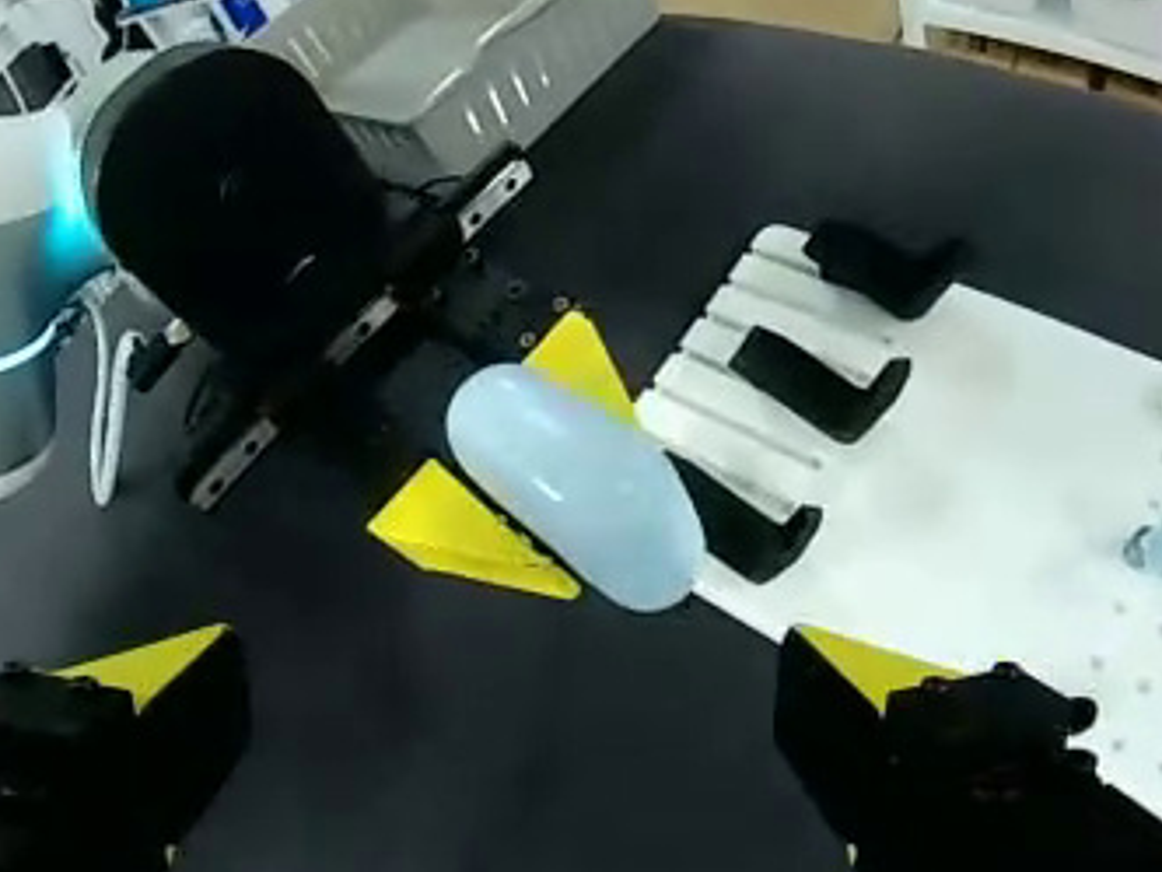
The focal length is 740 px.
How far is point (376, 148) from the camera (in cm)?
44.8
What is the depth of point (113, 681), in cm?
7.8
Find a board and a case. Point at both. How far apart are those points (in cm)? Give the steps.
Board: at (999, 513), depth ≈ 20.7 cm
Case: at (575, 478), depth ≈ 12.0 cm
Gap across the image ≈ 14.9 cm
Depth gap = 20.7 - 12.0 = 8.7 cm
Total distance = √(gap across the image² + depth gap²) = √(14.9² + 8.7²) = 17.3 cm
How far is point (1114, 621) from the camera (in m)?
0.169
